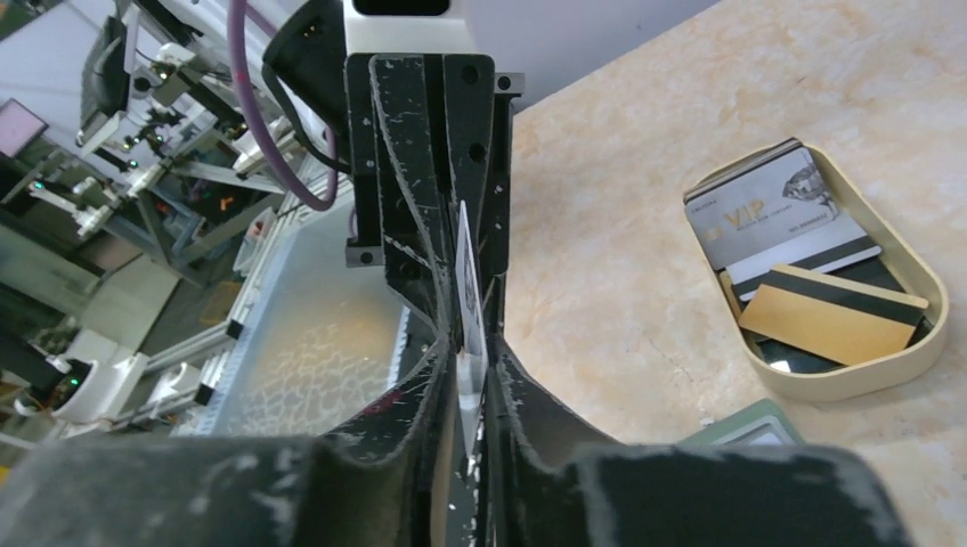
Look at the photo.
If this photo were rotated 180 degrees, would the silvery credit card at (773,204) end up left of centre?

yes

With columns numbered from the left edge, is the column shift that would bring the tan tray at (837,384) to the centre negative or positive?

negative

